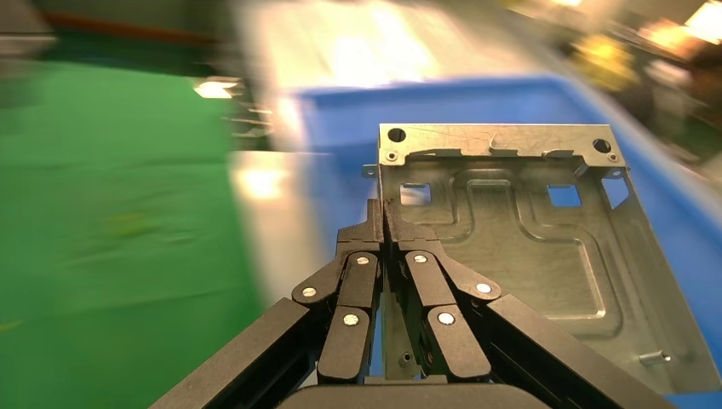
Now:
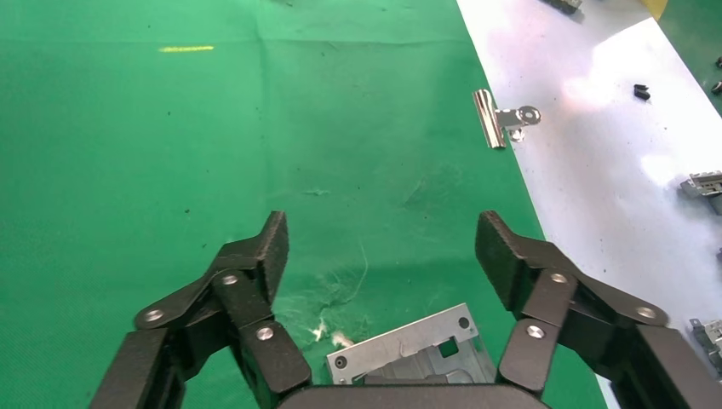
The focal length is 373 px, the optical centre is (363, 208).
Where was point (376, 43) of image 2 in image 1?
[190, 291]
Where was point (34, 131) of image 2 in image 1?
out of view
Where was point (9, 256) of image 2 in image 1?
out of view
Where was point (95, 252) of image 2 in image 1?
out of view
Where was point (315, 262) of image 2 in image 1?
out of view
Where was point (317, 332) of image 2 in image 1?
out of view
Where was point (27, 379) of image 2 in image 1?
out of view
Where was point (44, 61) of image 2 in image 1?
out of view
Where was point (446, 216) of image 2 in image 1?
out of view
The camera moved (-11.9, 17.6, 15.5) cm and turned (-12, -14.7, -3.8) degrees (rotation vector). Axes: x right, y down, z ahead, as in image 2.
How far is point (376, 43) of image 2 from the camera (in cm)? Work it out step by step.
Same point in image 1: (190, 291)
Lens distortion: small
Corrected for the turn = (190, 291) rotated by (12, 14.7, 3.8) degrees = (296, 200)
Shift in y = 200 − 43 = 157 px
Pixels from centre = 200 − 208 = -8 px
Depth = (focal length × move down − pixels from centre × move ahead) ÷ shift = (373 × 17.6 − (-8) × 15.5) ÷ 157 = (6564.8 − (-124)) ÷ 157 = 6688.8 ÷ 157 = 42.6 cm
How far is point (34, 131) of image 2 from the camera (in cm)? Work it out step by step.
Same point in image 1: out of view, so can't triangulate
Depth ≈ 31.3 cm
